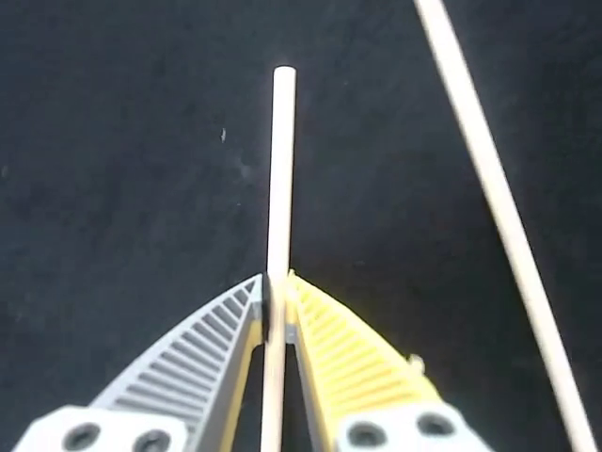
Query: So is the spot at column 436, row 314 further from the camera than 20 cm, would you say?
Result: no
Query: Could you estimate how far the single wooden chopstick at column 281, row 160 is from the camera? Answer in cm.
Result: 11.5
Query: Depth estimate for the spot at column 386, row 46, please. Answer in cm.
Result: 10.9
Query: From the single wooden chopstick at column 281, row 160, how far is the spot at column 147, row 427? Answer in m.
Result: 0.070
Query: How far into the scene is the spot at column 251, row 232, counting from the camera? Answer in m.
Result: 0.118
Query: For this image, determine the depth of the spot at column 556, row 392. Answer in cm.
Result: 12.2
